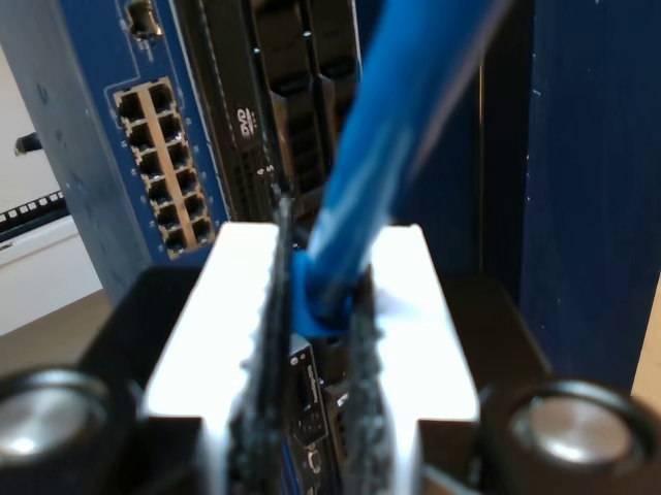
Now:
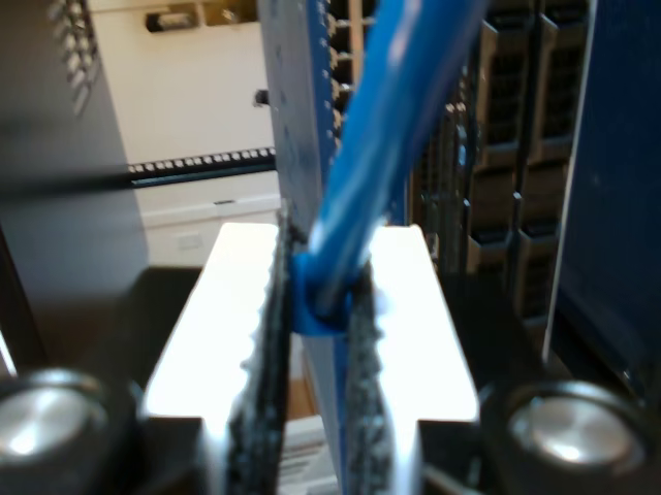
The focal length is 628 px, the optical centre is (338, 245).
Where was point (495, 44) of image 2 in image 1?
[286, 112]
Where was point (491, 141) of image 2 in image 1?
[301, 191]
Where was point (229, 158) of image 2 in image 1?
[7, 219]
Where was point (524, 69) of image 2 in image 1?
[312, 124]
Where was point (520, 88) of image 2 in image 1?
[313, 140]
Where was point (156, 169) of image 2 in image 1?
out of view
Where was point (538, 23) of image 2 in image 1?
[313, 82]
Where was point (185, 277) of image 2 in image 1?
on the gripper
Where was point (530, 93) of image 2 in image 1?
[322, 142]
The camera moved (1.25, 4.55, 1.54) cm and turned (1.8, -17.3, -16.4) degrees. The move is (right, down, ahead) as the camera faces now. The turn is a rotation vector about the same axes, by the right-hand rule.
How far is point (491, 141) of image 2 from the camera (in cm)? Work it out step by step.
Same point in image 1: (301, 191)
Lens distortion: small
Corrected for the turn = (301, 191) rotated by (-1.8, 17.3, 16.4) degrees = (506, 229)
Disparity in y = 229 - 141 = 88 px
Pixels from centre = 229 - 245 = -16 px
Depth = (focal length * move down - pixels from centre * move ahead) / disparity = (628 * 4.55 - (-16) * 1.54) / 88 = (2857.4 - (-24.64)) / 88 = 2882.04 / 88 = 32.8 cm
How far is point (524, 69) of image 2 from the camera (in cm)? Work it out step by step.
Same point in image 1: (312, 124)
Lens distortion: small
Corrected for the turn = (312, 124) rotated by (-1.8, 17.3, 16.4) degrees = (537, 165)
Disparity in y = 165 - 69 = 96 px
Pixels from centre = 165 - 245 = -80 px
Depth = (focal length * move down - pixels from centre * move ahead) / disparity = (628 * 4.55 - (-80) * 1.54) / 96 = (2857.4 - (-123.2)) / 96 = 2980.6 / 96 = 31.0 cm
